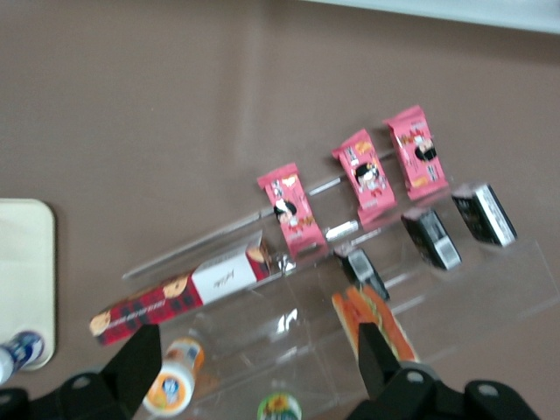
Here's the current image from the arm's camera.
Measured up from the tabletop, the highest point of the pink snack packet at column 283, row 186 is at 68 millimeters.
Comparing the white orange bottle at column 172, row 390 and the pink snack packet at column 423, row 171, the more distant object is the pink snack packet.
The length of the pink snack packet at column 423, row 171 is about 122 millimeters.
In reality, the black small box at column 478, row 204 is 49 millimeters wide.
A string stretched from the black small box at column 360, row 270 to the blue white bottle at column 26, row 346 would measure 514 millimeters.
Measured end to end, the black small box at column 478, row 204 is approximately 85 millimeters.
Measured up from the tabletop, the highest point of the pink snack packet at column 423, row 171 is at 68 millimeters.
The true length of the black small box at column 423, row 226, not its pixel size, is 84 millimeters.
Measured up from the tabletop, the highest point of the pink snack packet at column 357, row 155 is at 68 millimeters.
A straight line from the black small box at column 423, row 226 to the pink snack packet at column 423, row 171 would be 113 millimeters long.
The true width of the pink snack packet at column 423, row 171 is 51 millimeters.
